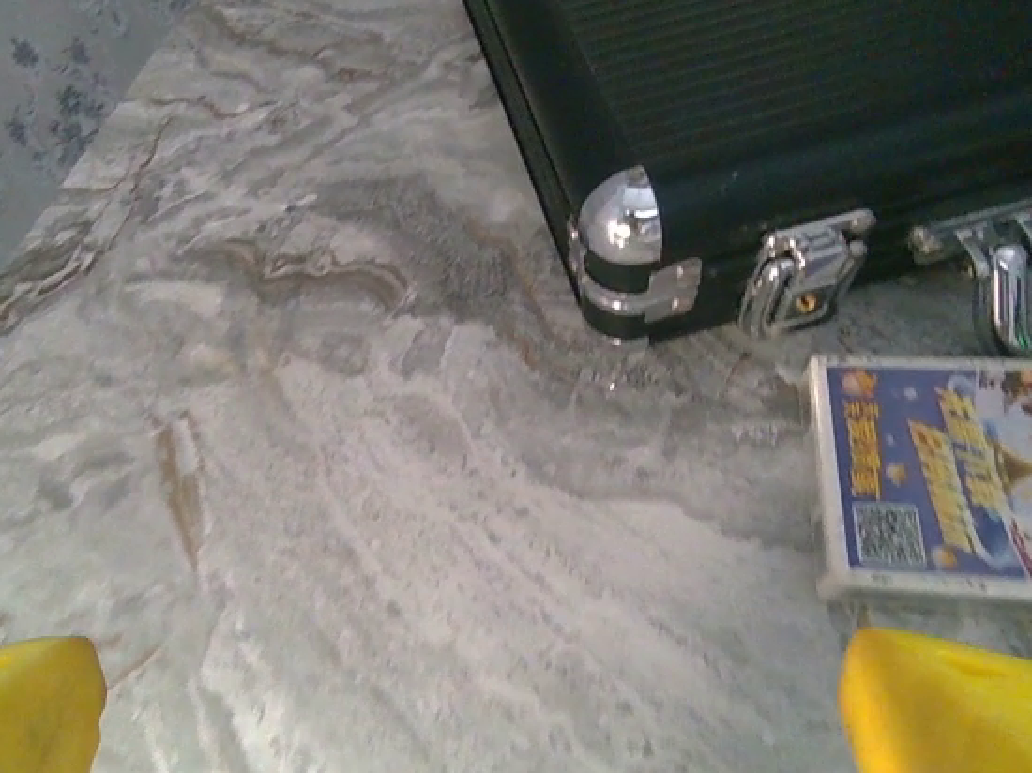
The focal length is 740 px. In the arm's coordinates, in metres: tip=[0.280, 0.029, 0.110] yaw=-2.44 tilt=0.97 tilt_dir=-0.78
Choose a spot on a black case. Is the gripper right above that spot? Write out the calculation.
Black case: pixel (785, 100)
Going straight down, the gripper lands at: (519, 744)
Gap right in the picture ≈ 0.072 m
Gap up in the picture ≈ 0.129 m
Picture right, in the arm's axes = (cos(yaw), sin(yaw)) = (cos(-2.44), sin(-2.44)) = (-0.764, -0.645)
Picture up, in the arm's axes = (-sin(yaw), cos(yaw)) = (0.645, -0.764)
Move = gap right × picture right + gap up × picture up = 0.072 × (-0.764, -0.645) + 0.129 × (0.645, -0.764) = (0.028, -0.145) m
Goal = tip + move = (0.280, 0.029) + (0.028, -0.145) = (0.308, -0.116) m
Distance to move = √(0.028² + (-0.145)²) = 0.148 m
Lined up (within 0.02 m)? 0.148 ≥ 0.02, so no
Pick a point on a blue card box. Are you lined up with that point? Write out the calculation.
Blue card box: pixel (935, 483)
Going straight down, the gripper lands at: (519, 744)
Gap right in the picture ≈ 0.101 m
Gap up in the picture ≈ 0.052 m
Picture right, in the arm's axes = (cos(yaw), sin(yaw)) = (cos(-2.44), sin(-2.44)) = (-0.764, -0.645)
Picture up, in the arm's axes = (-sin(yaw), cos(yaw)) = (0.645, -0.764)
Move = gap right × picture right + gap up × picture up = 0.101 × (-0.764, -0.645) + 0.052 × (0.645, -0.764) = (-0.044, -0.105) m
Goal = tip + move = (0.280, 0.029) + (-0.044, -0.105) = (0.236, -0.076) m
Distance to move = √((-0.044)² + (-0.105)²) = 0.114 m
Lined up (within 0.02 m)? 0.114 ≥ 0.02, so no
